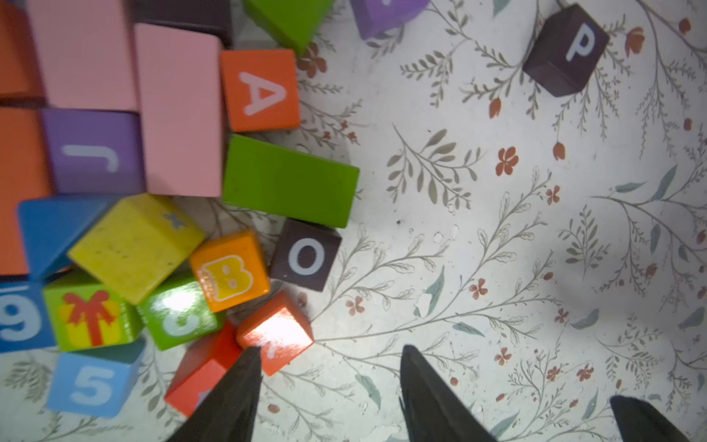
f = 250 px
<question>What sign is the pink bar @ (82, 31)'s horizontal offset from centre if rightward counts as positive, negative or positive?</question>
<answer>negative</answer>
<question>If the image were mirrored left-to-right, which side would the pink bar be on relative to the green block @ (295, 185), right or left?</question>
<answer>right</answer>
